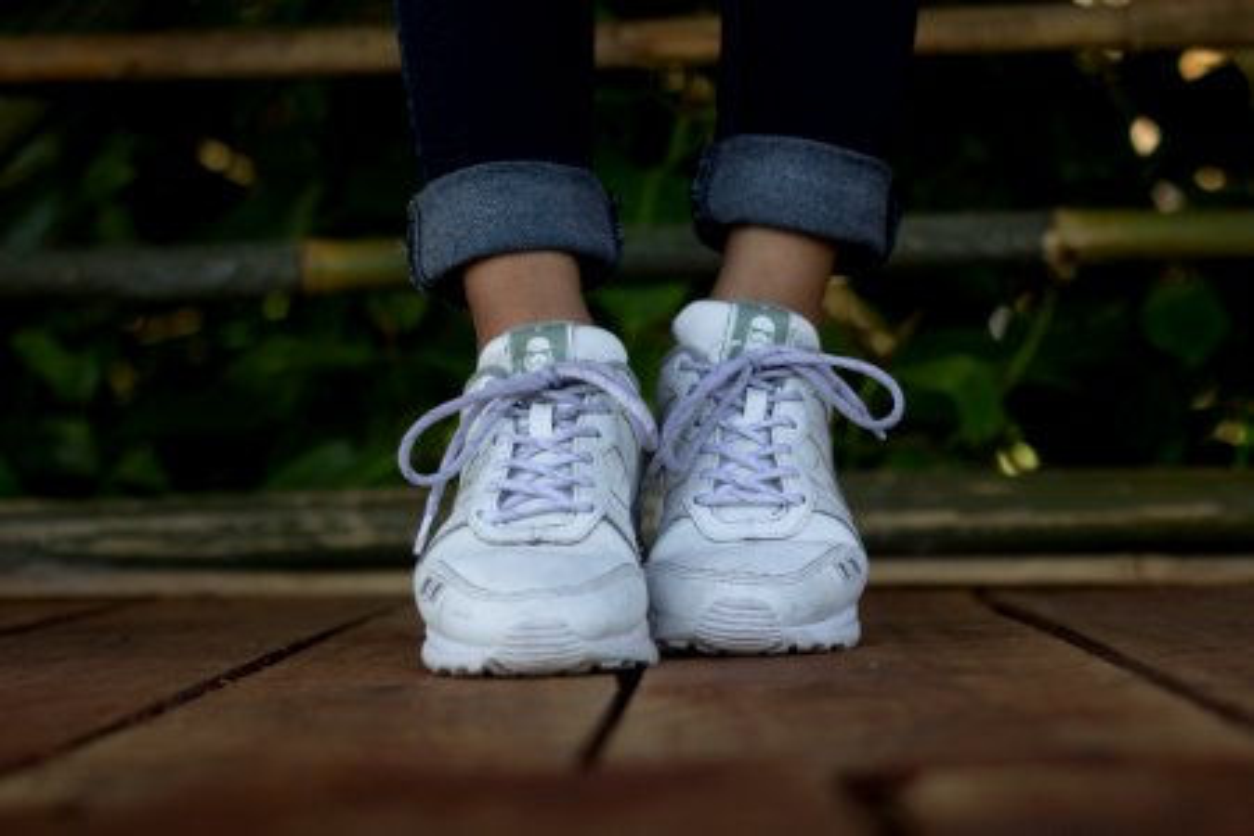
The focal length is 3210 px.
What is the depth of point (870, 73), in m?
1.52
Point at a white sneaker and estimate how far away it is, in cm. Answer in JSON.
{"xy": [536, 511], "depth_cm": 145.3}
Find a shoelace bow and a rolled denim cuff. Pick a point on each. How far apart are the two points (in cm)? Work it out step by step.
Shoelace bow: at (528, 450), depth ≈ 147.8 cm
Rolled denim cuff: at (511, 218), depth ≈ 148.8 cm
Offset in the image plane ≈ 10.7 cm
Depth offset = 148.8 − 147.8 = 1.0 cm
Straight-line distance = √(offset in the image plane² + depth offset²) = √(10.7² + 1.0²) = 10.7 cm
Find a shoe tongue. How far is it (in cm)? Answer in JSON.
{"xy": [550, 346], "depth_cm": 148.5}
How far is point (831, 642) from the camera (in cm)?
148.4
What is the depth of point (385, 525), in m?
1.99
